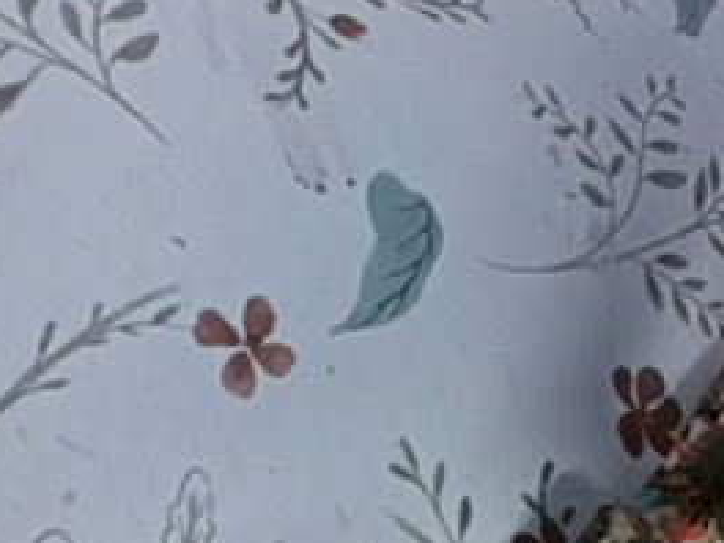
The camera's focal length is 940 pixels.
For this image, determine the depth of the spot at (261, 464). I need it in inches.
4.1 in
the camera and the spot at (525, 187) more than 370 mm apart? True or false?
False
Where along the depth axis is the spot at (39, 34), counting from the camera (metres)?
0.113 m
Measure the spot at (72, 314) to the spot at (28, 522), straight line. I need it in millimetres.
24 mm
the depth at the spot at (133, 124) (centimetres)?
11.5 cm
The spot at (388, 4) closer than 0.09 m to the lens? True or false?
False
